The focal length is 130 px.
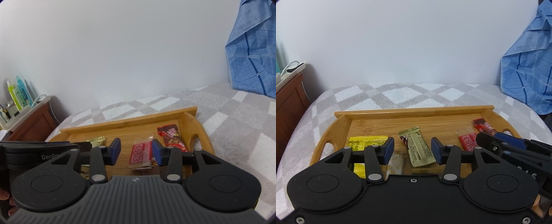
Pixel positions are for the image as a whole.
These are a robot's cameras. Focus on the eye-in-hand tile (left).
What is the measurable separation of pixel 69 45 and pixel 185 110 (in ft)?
1.633

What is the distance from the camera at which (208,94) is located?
0.343 m

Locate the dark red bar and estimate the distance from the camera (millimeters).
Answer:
(172,137), 193 millimeters

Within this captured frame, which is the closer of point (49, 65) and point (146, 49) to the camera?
point (146, 49)

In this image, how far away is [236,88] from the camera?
312 millimetres

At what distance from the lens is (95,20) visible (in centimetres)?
37.3

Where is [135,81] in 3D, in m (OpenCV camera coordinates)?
(-0.003, -0.106, 0.482)

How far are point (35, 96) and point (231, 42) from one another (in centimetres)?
101.5

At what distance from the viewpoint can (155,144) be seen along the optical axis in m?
0.116

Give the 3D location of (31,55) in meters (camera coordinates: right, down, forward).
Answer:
(-0.556, -0.289, 0.467)

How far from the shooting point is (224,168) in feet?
0.183

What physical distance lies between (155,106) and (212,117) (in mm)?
173

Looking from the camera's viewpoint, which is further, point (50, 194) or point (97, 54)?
point (97, 54)

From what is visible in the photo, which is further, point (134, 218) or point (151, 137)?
point (151, 137)

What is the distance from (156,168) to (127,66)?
385 millimetres

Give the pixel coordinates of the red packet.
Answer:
(140, 153)

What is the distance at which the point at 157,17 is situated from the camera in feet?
1.143

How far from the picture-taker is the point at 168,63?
1.400 ft

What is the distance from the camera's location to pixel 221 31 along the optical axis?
322 mm
